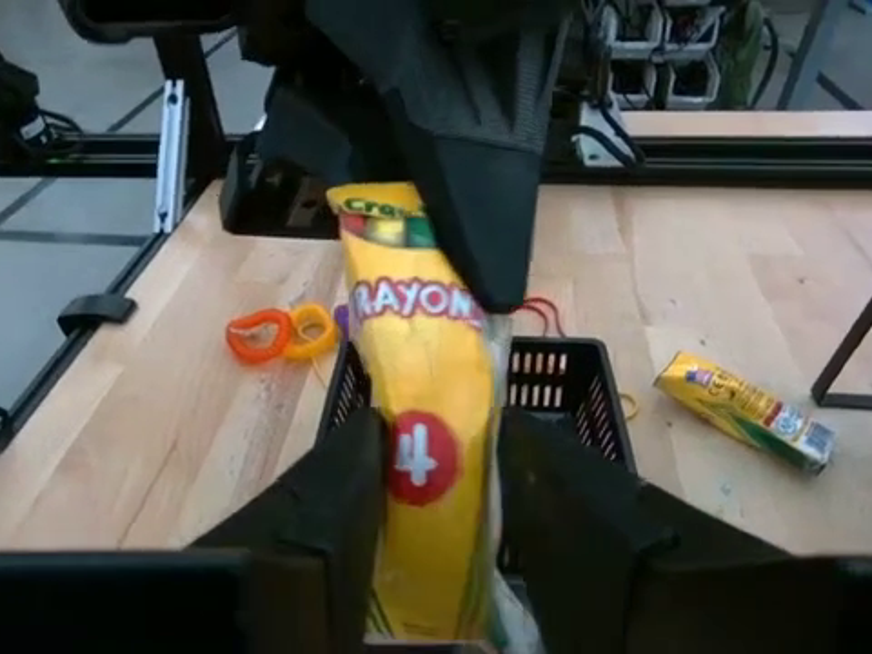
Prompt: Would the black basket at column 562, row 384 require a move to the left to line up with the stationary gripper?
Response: Yes

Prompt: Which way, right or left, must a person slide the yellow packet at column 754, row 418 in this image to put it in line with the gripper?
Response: Left

